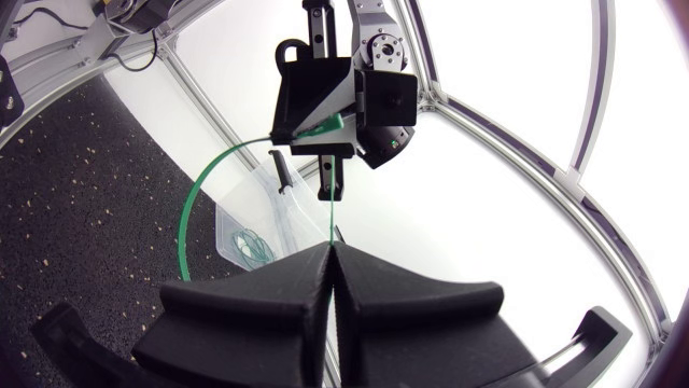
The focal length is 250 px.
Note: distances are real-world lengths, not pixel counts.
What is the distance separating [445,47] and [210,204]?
0.86 meters

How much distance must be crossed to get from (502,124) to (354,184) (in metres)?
0.56

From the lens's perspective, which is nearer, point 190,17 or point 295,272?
point 295,272

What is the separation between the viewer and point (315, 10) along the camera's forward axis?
143mm

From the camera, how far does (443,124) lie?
2.864ft

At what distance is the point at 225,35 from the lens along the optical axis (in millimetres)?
587

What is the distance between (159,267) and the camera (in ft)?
0.77

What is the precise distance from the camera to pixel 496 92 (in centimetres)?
59.9

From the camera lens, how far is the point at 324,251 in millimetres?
92

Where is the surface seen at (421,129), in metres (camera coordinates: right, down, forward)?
(0.339, -0.203, 0.900)

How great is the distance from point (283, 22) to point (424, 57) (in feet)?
1.76

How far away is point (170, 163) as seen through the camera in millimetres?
375

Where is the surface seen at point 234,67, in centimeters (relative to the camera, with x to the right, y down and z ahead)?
(-31.3, -35.7, 65.9)

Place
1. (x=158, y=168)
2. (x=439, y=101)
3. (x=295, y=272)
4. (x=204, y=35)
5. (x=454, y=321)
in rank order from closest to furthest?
(x=454, y=321) → (x=295, y=272) → (x=158, y=168) → (x=204, y=35) → (x=439, y=101)

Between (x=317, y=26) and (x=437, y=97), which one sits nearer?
(x=317, y=26)

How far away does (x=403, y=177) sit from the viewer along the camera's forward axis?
0.79 meters

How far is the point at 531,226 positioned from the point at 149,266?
2.606 ft

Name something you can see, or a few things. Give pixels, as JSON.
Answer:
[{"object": "transparent bin", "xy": [242, 216]}]
